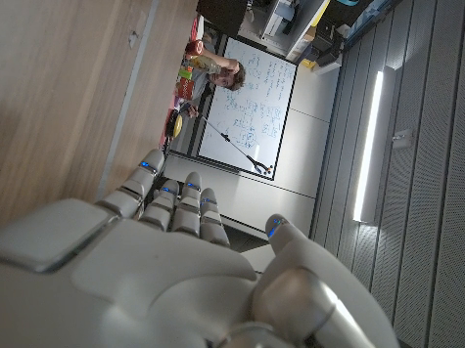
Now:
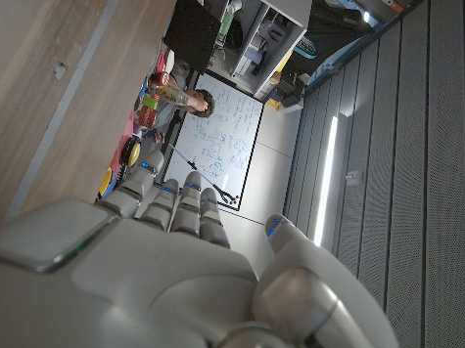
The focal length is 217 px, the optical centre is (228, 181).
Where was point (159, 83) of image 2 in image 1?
[193, 52]
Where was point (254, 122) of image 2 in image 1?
[286, 87]
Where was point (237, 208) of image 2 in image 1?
[271, 178]
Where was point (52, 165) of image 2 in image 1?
[128, 131]
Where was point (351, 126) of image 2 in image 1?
[401, 80]
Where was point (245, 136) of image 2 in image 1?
[277, 103]
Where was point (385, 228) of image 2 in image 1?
[438, 191]
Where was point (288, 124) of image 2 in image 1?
[324, 86]
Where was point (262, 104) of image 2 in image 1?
[295, 66]
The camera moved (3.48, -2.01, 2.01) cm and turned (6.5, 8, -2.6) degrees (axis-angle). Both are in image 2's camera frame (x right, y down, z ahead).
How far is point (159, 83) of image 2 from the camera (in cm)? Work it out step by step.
Match in image 1: (193, 52)
Lens distortion: small, but non-square pixels can throw off triangulation
Depth by eye ≈ 82.4 cm
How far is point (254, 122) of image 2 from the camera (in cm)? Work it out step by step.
Match in image 1: (286, 87)
Lens distortion: small, but non-square pixels can throw off triangulation
Depth by eye ≈ 239.4 cm
